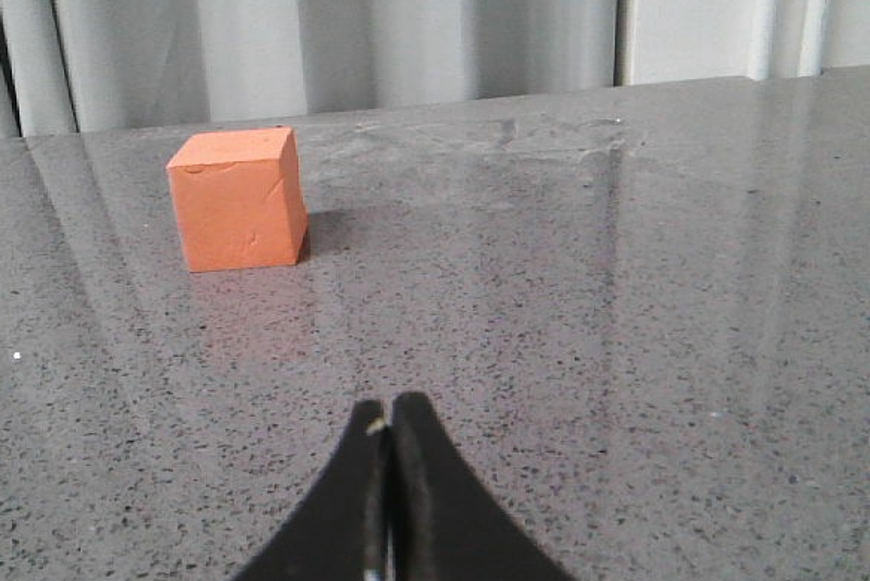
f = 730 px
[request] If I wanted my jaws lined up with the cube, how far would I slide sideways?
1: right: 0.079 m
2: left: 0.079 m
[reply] 2
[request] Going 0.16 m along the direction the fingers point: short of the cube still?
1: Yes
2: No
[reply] 1
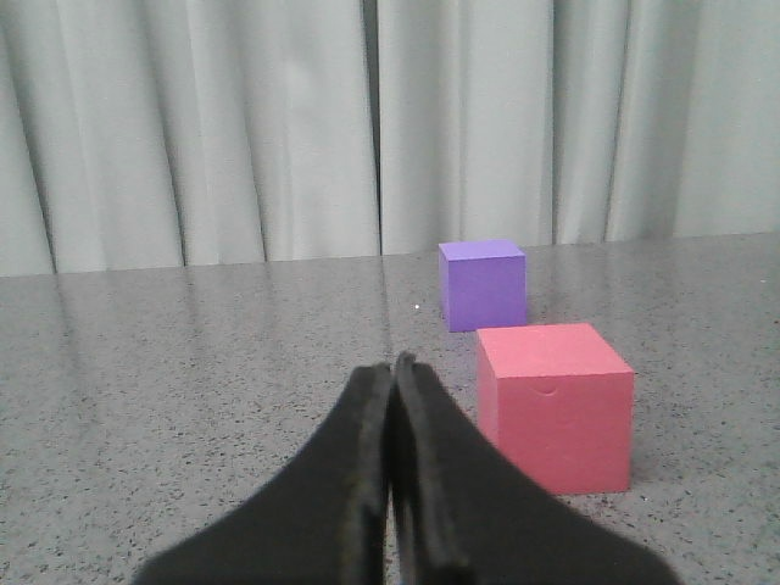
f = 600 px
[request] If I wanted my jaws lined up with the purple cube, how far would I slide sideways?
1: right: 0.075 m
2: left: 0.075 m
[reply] 1
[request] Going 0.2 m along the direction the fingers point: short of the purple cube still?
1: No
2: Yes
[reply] 2
